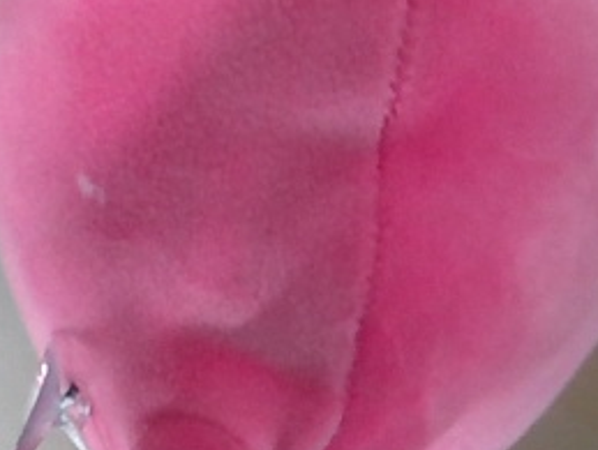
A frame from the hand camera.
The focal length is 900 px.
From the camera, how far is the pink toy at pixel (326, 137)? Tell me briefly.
Looks like 15.5 centimeters.
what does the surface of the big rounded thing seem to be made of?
soft, plush-like fabric
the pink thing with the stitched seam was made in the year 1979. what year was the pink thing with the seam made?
1979
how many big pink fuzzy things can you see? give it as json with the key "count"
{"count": 1}
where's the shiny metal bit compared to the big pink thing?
the shiny metal bit is next to the big pink thing, at its lower left edge.
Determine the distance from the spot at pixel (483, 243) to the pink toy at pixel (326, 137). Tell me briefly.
They're about 3.4 centimeters apart.
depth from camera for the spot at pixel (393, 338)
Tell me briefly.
Estimated at 15.5 centimeters.
